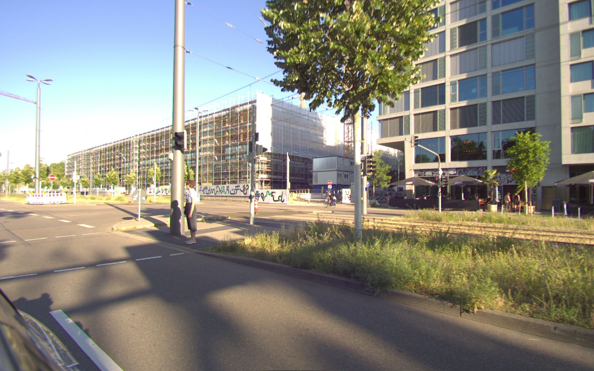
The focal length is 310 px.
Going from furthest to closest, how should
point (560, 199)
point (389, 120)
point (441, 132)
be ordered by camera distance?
point (389, 120)
point (441, 132)
point (560, 199)

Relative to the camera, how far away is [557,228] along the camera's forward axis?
36.4ft

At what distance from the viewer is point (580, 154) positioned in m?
27.2

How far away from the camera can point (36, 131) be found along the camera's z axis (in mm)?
30773

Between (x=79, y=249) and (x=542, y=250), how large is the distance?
10208mm

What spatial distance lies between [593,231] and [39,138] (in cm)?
4148

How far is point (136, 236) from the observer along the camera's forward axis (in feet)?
32.1

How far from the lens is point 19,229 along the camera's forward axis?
11537 millimetres

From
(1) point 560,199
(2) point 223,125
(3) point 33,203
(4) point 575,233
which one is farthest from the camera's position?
(2) point 223,125

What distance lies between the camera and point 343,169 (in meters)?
63.6

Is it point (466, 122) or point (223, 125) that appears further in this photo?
point (223, 125)

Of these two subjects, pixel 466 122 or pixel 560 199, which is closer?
pixel 560 199

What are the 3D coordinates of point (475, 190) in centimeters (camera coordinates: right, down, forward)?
(2203, 67, 3723)

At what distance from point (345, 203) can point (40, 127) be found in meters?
37.7

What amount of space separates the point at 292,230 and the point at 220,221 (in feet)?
16.5

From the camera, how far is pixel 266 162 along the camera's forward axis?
67626 mm

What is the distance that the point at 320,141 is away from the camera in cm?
7950

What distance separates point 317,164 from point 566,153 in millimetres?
41801

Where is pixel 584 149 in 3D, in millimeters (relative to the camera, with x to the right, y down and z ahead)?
(25970, -3055, 27416)

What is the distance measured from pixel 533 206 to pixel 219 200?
4652cm

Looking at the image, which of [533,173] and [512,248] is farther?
[533,173]

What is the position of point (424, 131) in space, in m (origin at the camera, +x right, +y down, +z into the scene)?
(16.41, -6.44, 38.44)

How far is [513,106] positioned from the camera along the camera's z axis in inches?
1276
